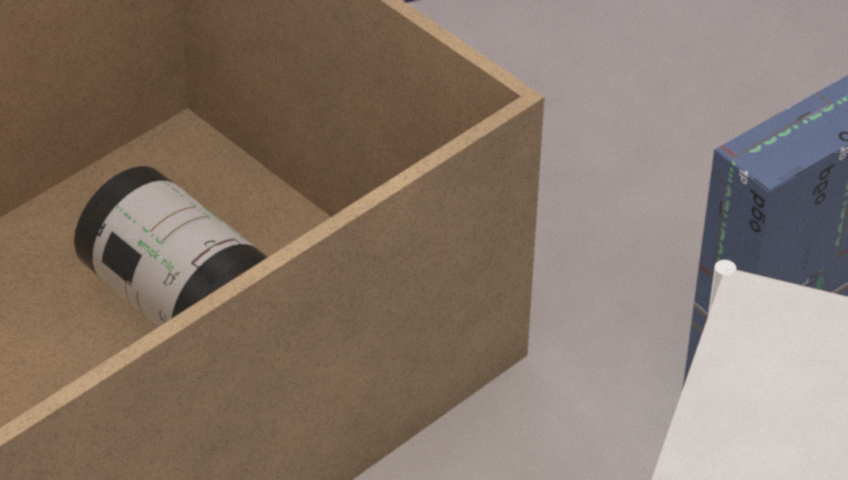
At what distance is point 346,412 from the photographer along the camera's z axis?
113.8 cm

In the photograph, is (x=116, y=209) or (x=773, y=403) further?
(x=116, y=209)

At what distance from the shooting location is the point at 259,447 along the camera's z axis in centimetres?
110.1

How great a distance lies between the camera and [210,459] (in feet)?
3.535

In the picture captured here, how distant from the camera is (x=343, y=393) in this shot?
44.39 inches

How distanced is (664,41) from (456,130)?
0.275 m

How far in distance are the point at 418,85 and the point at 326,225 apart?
14.2 centimetres

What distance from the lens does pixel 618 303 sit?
1.261 metres

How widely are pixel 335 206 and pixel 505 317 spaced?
0.136m

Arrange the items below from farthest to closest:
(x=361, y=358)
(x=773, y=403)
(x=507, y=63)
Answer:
(x=507, y=63), (x=361, y=358), (x=773, y=403)

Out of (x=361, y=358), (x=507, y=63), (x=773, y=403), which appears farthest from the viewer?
(x=507, y=63)

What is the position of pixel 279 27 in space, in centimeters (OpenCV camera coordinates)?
(-7.2, -10.6, 124.2)

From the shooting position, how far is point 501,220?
1.146 meters

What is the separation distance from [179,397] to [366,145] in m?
0.241

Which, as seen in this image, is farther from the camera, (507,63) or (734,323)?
(507,63)

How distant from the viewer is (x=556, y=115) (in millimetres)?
1362

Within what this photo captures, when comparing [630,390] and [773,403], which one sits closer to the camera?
[773,403]

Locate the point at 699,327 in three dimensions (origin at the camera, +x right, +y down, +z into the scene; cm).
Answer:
(13.0, 4.1, 117.7)

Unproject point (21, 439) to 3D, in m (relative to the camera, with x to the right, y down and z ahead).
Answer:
(-0.157, 0.078, 0.972)

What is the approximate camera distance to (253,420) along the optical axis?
108.5 centimetres

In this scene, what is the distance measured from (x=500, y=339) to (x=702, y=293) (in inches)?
4.14

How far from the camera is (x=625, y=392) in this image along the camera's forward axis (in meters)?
1.218

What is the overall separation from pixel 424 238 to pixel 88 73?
0.857 feet
